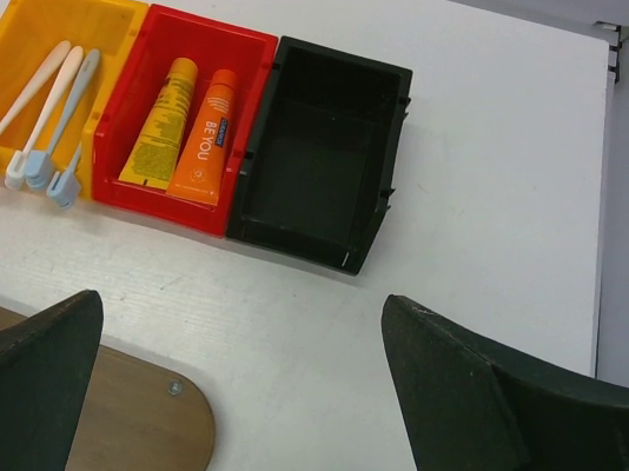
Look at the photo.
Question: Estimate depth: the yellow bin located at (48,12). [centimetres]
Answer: Its depth is about 43.5 centimetres.

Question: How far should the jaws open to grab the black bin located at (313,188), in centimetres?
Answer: Just about 11.7 centimetres.

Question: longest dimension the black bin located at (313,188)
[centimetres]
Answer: 18.3 centimetres.

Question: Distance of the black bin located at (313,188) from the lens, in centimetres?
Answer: Around 44.8 centimetres.

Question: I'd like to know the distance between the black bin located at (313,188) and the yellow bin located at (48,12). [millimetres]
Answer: Just about 303 millimetres.

